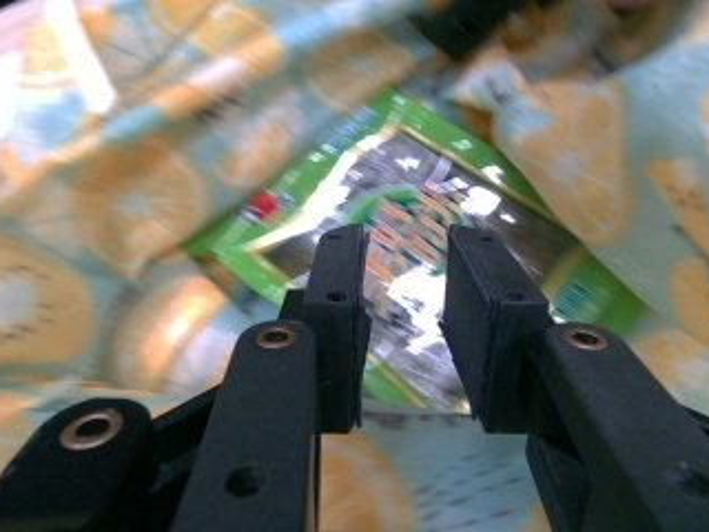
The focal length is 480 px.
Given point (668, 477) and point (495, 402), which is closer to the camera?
point (668, 477)

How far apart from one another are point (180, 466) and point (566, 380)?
5.3 centimetres

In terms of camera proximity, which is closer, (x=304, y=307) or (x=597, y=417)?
(x=597, y=417)

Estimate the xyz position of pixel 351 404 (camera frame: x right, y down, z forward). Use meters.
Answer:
(0.000, 0.025, 0.087)

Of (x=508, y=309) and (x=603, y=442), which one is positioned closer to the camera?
(x=603, y=442)

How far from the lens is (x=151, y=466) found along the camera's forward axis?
62mm

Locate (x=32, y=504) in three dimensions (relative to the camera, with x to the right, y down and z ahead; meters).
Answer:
(-0.033, 0.025, 0.051)

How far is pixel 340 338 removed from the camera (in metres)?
0.081

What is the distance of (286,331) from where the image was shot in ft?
0.251

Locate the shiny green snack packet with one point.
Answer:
(404, 209)

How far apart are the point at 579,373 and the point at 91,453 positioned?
2.41 inches

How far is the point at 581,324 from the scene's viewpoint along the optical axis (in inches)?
2.90

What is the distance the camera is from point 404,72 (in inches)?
8.62

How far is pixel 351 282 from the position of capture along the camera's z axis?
86 mm

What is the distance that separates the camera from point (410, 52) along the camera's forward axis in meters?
0.220

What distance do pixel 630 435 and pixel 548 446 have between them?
0.84 inches

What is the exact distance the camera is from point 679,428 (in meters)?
0.052

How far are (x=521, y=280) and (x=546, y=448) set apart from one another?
0.090 feet
